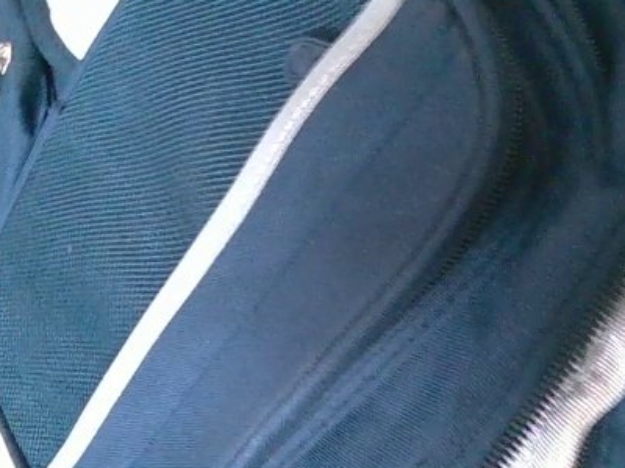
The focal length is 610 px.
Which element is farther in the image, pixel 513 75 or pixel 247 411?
pixel 247 411

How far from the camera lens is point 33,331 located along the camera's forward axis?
0.823 feet

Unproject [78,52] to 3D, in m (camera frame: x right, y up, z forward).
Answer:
(-0.086, 0.067, 0.237)

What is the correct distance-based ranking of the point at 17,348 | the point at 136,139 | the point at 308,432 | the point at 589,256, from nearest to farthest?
the point at 589,256 < the point at 308,432 < the point at 136,139 < the point at 17,348

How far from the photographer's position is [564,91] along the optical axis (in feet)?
0.477

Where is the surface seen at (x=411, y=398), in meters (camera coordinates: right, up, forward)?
(0.025, -0.042, 0.150)

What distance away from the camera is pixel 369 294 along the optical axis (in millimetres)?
146

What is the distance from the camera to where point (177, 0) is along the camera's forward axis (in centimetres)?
20.9

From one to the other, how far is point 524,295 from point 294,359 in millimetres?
61

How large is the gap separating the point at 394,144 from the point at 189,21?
0.094 m

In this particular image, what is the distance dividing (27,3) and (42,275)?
11.3 centimetres

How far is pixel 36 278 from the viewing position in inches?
9.74

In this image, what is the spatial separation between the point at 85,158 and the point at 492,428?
0.174 m

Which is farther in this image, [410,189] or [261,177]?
[261,177]

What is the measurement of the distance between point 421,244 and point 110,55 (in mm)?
144

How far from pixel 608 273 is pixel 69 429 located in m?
0.198

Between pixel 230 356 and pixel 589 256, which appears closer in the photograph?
pixel 589 256

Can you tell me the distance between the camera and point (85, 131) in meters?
0.232

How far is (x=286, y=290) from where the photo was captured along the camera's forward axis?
6.53 inches

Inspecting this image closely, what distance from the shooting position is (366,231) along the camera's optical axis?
0.151 meters

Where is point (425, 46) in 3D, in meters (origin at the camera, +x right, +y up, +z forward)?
(0.027, 0.044, 0.147)

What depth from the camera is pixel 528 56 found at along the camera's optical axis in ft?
0.490

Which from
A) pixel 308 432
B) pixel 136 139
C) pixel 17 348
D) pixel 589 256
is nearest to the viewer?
pixel 589 256
